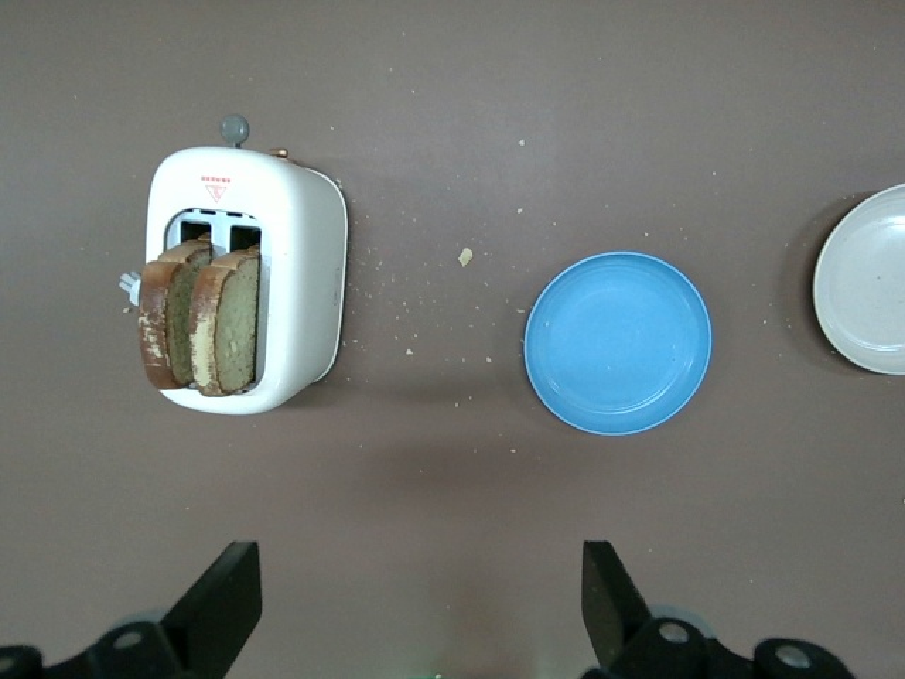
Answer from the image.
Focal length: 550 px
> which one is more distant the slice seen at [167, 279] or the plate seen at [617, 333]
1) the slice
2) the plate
2
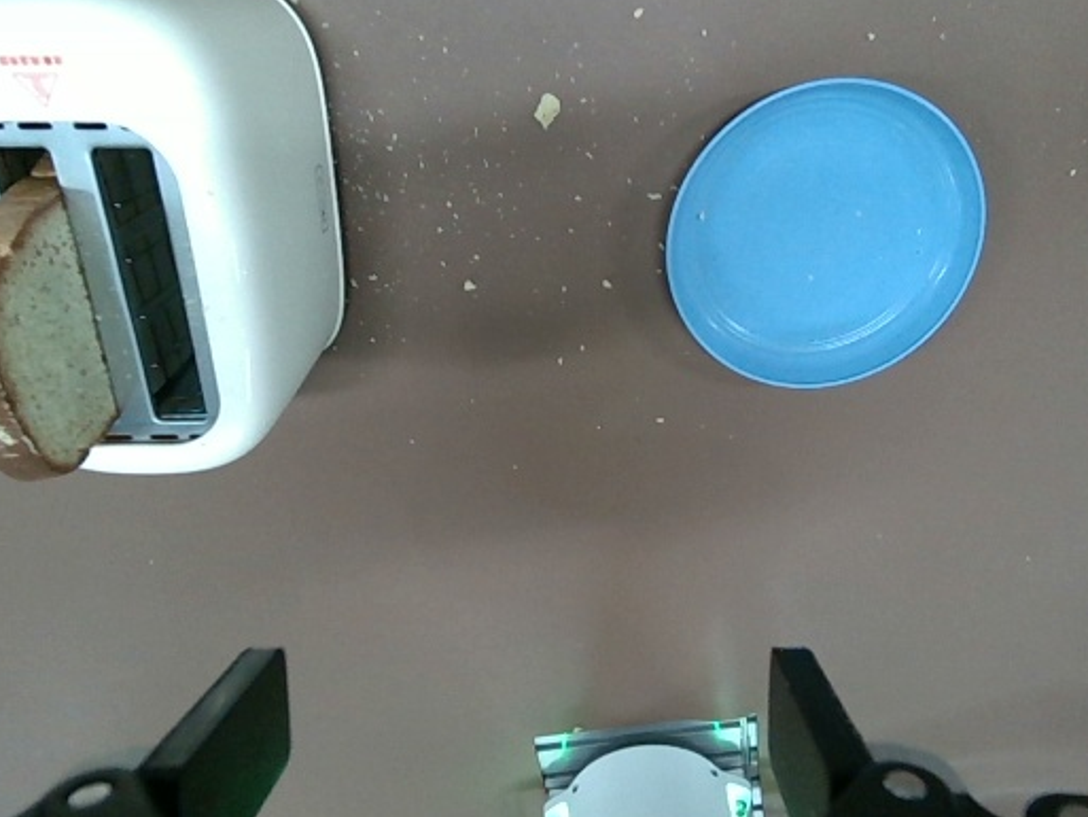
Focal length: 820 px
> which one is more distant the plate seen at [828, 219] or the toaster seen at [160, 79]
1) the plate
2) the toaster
1
